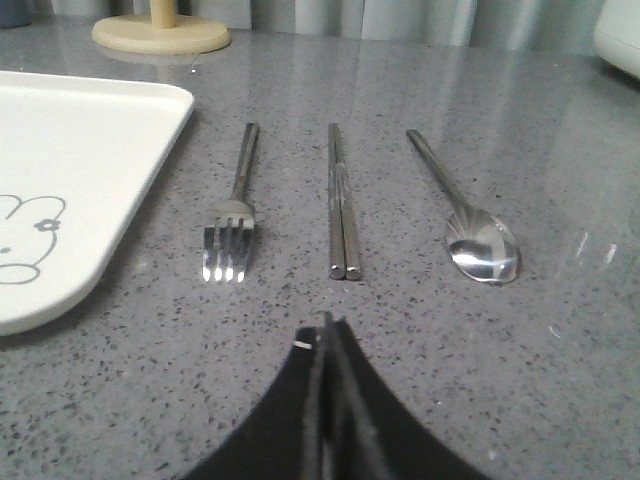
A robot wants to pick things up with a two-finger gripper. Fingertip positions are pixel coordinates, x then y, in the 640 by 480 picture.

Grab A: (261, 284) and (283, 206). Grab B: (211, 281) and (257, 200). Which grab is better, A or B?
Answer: B

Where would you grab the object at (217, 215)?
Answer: [[187, 229], [280, 241]]

